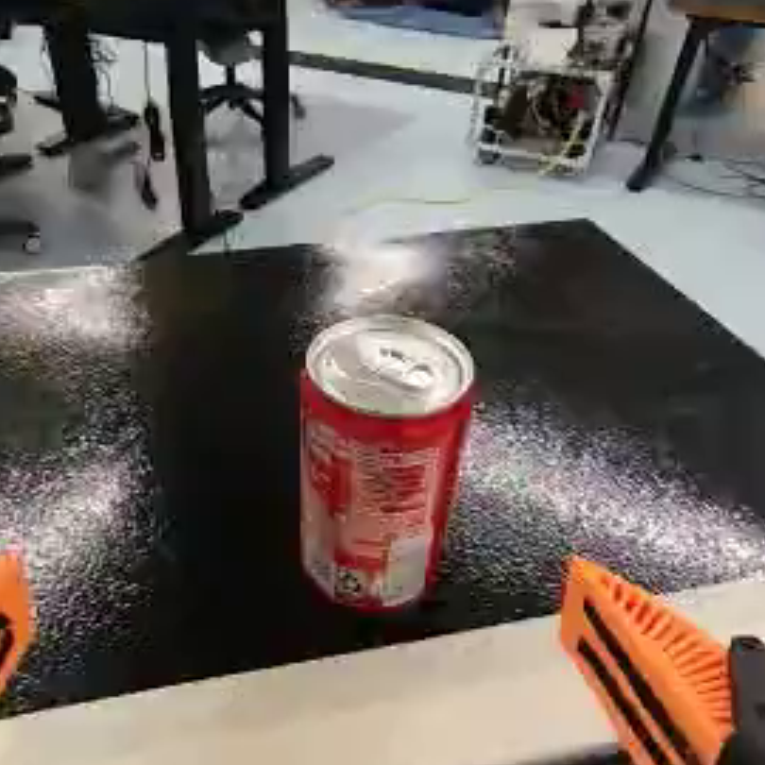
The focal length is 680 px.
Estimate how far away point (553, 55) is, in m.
2.625
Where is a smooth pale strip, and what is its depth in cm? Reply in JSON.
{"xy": [242, 738], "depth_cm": 23.3}
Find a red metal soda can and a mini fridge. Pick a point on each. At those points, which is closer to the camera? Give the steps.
Red metal soda can: pixel (378, 471), depth ≈ 21.9 cm
Mini fridge: pixel (185, 403), depth ≈ 37.7 cm
Depths: 21.9 < 37.7
Closer: red metal soda can
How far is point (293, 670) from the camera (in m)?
0.252
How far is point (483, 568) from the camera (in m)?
0.289
